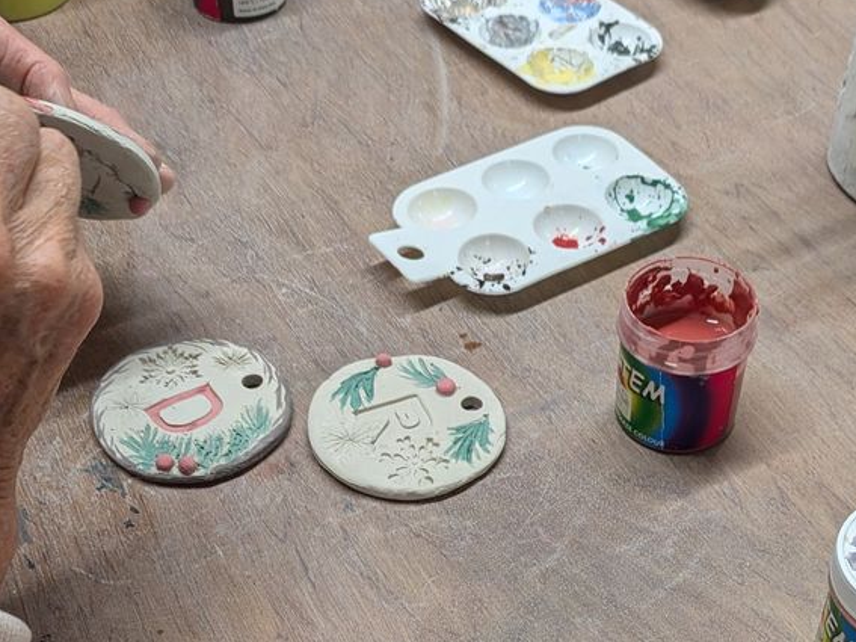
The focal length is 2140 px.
Tell me the distance from the viewpoint to the unfired clay disc at pixel (x=190, y=411). Reply in plain English.
Answer: 99.0 cm from the camera.
Depth of the rectangular paint palette at pixel (x=530, y=212) from the viewer? Reply in plain English.
Answer: Estimated at 109.1 cm.
How do the spot at (x=358, y=29) and the plastic paint jar at pixel (x=683, y=352) compare, which is closer to the camera? Reply in plain English.
Answer: The plastic paint jar at pixel (x=683, y=352) sits closer.
Tell me the distance from the viewpoint to the spot at (x=120, y=407). Reply in plain English.
Answer: The camera is 98.9 cm from the spot at (x=120, y=407).
